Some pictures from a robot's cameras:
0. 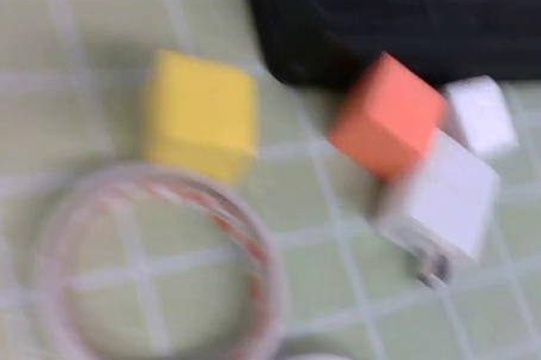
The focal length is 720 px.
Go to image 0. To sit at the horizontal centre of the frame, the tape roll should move right.
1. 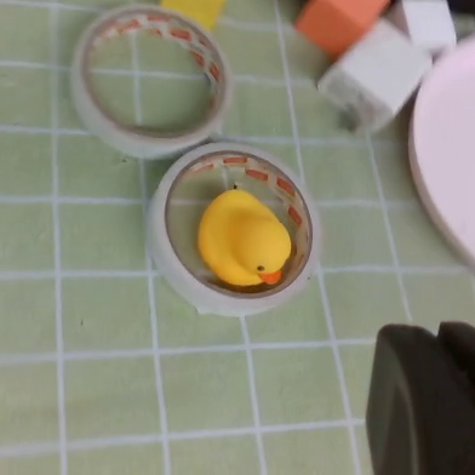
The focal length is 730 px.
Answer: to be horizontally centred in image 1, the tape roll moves right.
